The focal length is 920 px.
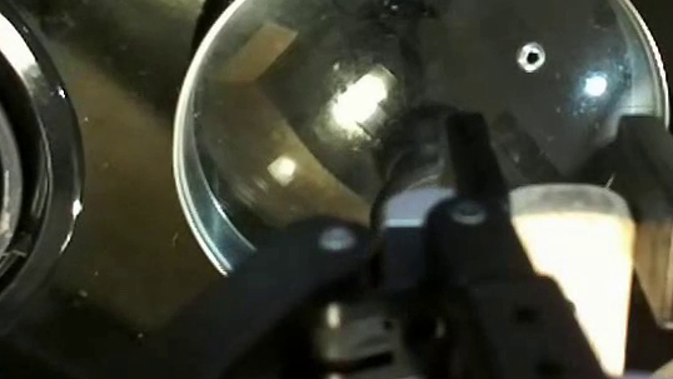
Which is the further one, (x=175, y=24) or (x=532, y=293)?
(x=175, y=24)

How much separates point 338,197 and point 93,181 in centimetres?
10.9

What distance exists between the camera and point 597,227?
0.15 m

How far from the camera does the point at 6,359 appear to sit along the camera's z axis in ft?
1.53

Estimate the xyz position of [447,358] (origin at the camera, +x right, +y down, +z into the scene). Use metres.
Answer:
(0.013, 0.020, 0.111)

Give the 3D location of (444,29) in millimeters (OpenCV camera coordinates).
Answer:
(44, -66, 369)

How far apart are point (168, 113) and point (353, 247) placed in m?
0.29

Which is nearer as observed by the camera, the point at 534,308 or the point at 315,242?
the point at 534,308

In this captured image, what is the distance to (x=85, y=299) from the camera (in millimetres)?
450

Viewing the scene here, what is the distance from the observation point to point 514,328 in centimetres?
9.7

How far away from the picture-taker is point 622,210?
15.7 cm

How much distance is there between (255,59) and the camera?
0.38 m

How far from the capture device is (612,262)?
0.516 ft

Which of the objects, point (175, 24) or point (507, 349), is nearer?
point (507, 349)

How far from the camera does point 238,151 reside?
41.5 cm

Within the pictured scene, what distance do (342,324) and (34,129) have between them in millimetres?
305

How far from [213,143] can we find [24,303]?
12.0cm
